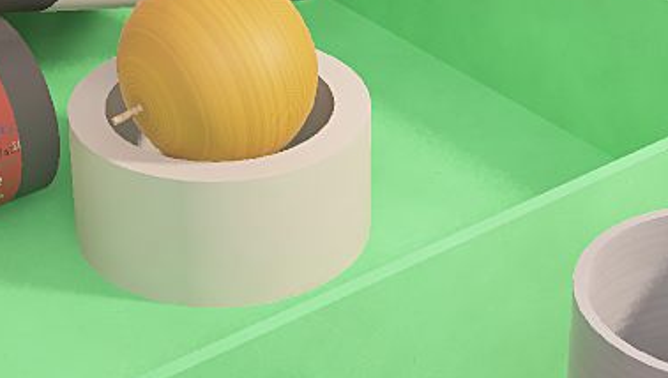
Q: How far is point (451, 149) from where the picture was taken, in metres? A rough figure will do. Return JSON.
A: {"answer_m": 0.79}
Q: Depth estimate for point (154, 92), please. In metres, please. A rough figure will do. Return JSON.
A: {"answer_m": 0.68}
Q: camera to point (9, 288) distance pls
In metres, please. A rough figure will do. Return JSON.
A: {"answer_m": 0.71}
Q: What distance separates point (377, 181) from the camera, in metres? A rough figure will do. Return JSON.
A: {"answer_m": 0.77}
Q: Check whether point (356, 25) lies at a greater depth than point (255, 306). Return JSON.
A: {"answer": true}
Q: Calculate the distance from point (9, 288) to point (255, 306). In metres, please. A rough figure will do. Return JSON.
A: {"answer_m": 0.08}
